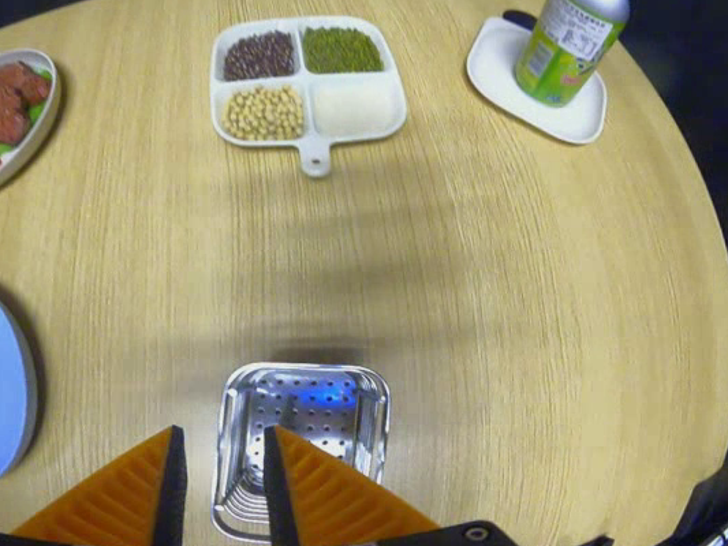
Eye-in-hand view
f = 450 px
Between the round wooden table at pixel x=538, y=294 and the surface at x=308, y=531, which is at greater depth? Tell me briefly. Farther: the round wooden table at pixel x=538, y=294
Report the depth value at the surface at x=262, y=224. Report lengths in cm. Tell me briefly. Estimated at 31.1 cm.
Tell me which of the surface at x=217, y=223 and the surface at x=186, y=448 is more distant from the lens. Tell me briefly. It's the surface at x=217, y=223.
